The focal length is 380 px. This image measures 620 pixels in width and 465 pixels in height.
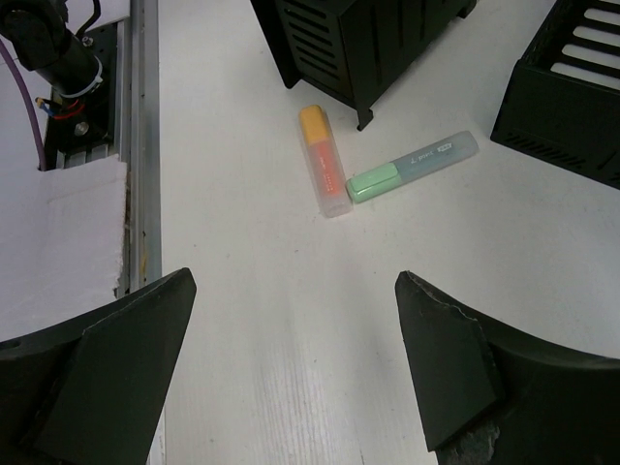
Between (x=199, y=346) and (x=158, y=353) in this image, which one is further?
(x=199, y=346)

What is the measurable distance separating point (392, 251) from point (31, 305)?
0.365 meters

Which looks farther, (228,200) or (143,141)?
(143,141)

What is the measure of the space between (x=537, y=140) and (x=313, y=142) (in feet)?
0.622

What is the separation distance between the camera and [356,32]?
0.276 metres

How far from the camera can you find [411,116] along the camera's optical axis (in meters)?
0.364

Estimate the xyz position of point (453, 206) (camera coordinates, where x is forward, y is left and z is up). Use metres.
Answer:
(0.324, -0.123, 0.027)

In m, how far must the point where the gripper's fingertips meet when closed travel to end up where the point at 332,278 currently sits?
0.178

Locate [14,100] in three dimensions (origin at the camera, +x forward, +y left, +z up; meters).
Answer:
(0.520, 0.411, 0.191)

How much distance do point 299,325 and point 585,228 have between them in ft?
0.786

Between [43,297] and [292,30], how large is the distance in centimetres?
35.8

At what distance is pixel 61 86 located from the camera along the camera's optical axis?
17.63 inches

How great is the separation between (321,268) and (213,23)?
1.183 feet

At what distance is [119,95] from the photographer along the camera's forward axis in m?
0.470

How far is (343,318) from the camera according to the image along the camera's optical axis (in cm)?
31.1

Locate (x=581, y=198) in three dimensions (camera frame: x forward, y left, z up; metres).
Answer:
(0.302, -0.219, 0.032)

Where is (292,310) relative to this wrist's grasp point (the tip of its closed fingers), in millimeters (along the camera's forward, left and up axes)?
(173, 9, -45)

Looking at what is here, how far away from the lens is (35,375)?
0.213 feet

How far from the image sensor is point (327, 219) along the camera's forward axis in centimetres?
34.6

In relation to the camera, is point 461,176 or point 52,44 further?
point 52,44

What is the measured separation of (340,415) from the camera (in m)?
0.285

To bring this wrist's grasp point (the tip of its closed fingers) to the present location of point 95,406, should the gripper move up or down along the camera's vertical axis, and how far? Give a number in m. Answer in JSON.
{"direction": "down", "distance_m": 0.021}

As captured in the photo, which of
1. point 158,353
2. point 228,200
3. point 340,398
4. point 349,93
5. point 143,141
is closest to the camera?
point 158,353

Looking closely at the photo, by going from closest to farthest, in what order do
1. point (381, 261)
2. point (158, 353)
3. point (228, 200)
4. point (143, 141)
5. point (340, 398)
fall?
point (158, 353), point (340, 398), point (381, 261), point (228, 200), point (143, 141)

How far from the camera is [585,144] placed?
280mm

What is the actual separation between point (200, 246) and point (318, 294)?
5.01 inches

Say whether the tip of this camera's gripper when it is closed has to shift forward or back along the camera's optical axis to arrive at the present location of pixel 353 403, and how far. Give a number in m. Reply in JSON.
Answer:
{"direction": "forward", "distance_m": 0.136}
